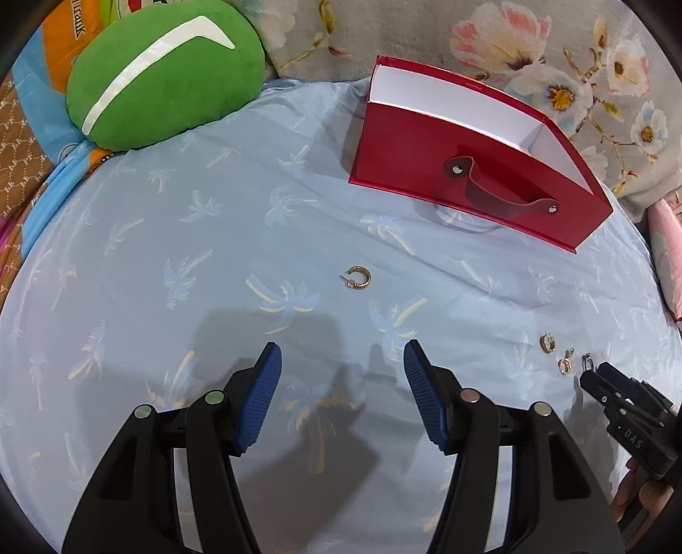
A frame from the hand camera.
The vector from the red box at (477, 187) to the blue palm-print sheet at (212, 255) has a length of 223 mm.
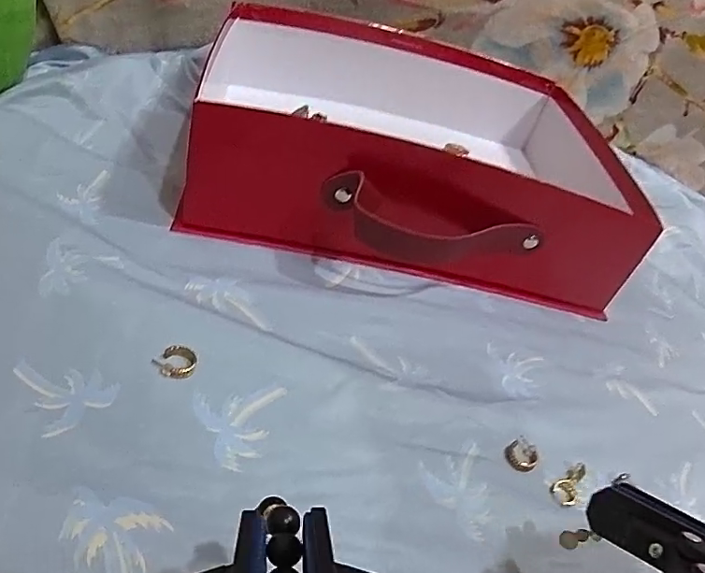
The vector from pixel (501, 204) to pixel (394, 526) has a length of 214 mm.
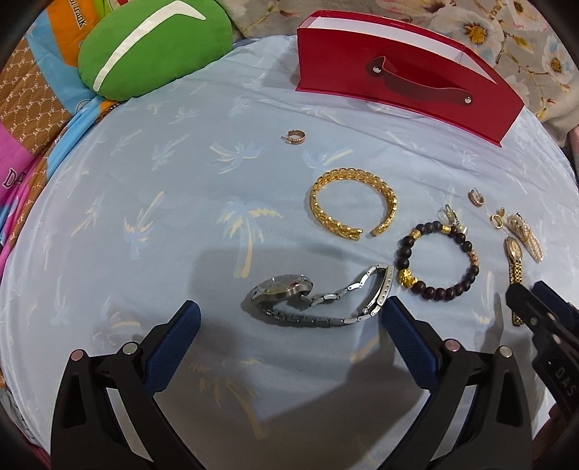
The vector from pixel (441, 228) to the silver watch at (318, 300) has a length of 102 mm.
